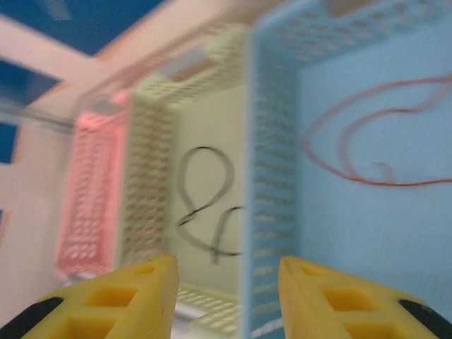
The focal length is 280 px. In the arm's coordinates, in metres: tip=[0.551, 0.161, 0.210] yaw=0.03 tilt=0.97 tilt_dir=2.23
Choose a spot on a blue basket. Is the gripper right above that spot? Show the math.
Blue basket: pixel (272, 140)
Going straight down, the gripper lands at: (373, 254)
Gap right in the picture: about -0.063 m
Gap up in the picture: about 0.101 m
Picture right, in the arm's axes = (cos(yaw), sin(yaw)) = (cos(0.03), sin(0.03)) = (1.000, 0.030)
Picture up, in the arm's axes = (-sin(yaw), cos(yaw)) = (-0.030, 1.000)
Move = gap right * picture right + gap up * picture up = -0.063 * (1.000, 0.030) + 0.101 * (-0.030, 1.000) = (-0.066, 0.099) m
Target = tip + move = (0.551, 0.161) + (-0.066, 0.099) = (0.485, 0.260) m
Length of the move = sqrt((-0.066)^2 + 0.099^2) = 0.119 m
Lined up (within 0.02 m)? 0.119 >= 0.02, so no
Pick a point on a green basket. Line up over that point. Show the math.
Green basket: pixel (152, 140)
Going straight down, the gripper lands at: (373, 254)
Gap right in the picture: about -0.271 m
Gap up in the picture: about 0.155 m
Picture right, in the arm's axes = (cos(yaw), sin(yaw)) = (cos(0.03), sin(0.03)) = (1.000, 0.030)
Picture up, in the arm's axes = (-sin(yaw), cos(yaw)) = (-0.030, 1.000)
Move = gap right * picture right + gap up * picture up = -0.271 * (1.000, 0.030) + 0.155 * (-0.030, 1.000) = (-0.276, 0.147) m
Target = tip + move = (0.551, 0.161) + (-0.276, 0.147) = (0.275, 0.308) m
Length of the move = sqrt((-0.276)^2 + 0.147^2) = 0.313 m
Lined up to begin with (within 0.02 m)? 0.313 >= 0.02, so no
